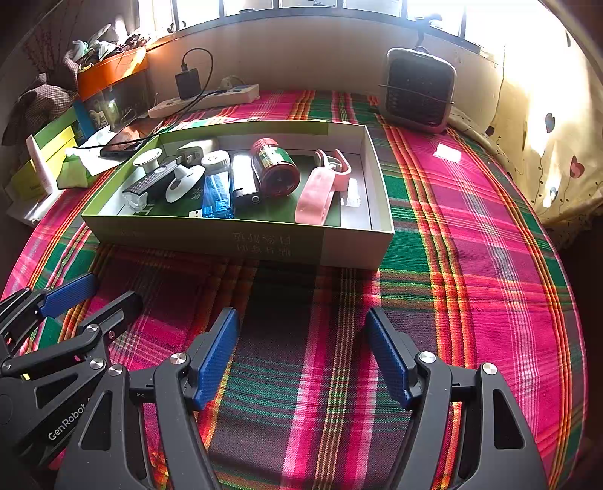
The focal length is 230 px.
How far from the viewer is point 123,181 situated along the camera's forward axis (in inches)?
7.05

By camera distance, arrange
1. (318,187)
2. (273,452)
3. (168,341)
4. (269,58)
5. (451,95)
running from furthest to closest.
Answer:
(269,58) > (451,95) > (318,187) > (168,341) > (273,452)

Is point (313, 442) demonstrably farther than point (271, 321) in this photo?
No

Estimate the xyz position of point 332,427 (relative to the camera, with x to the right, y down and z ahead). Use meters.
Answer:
(0.016, 0.084, 0.088)

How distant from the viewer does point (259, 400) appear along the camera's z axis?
0.317 ft

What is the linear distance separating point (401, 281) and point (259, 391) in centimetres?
10.5

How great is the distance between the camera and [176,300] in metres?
0.130

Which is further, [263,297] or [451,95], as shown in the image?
[451,95]

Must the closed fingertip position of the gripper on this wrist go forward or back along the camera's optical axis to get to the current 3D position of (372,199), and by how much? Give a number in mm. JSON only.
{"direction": "forward", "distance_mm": 42}

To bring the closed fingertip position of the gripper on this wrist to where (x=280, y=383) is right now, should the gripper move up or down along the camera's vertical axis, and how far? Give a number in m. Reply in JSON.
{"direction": "down", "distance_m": 0.029}

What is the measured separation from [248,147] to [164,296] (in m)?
0.177

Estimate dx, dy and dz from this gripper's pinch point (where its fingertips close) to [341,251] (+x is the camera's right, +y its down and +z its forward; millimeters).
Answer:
(22, -37, 1)

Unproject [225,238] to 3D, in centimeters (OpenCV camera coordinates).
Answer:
(-4.4, -0.8, 13.2)

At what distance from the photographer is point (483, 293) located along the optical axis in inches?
5.02

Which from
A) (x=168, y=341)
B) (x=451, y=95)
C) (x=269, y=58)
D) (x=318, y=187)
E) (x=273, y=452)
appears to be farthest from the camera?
(x=269, y=58)

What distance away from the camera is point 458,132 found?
333mm

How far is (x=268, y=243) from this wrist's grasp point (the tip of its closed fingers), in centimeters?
4.6

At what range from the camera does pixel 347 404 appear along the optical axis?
9.5 centimetres

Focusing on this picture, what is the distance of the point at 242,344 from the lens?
0.115 meters

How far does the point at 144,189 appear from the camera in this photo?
16.0 cm

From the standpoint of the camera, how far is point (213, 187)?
0.170 metres

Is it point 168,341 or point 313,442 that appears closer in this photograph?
point 313,442

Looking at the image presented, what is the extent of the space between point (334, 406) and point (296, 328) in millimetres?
47

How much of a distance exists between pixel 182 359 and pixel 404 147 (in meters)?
0.307

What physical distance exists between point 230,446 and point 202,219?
12.1 cm

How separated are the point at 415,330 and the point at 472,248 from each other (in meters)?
0.096

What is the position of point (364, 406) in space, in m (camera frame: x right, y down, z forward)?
(0.032, 0.076, 0.093)
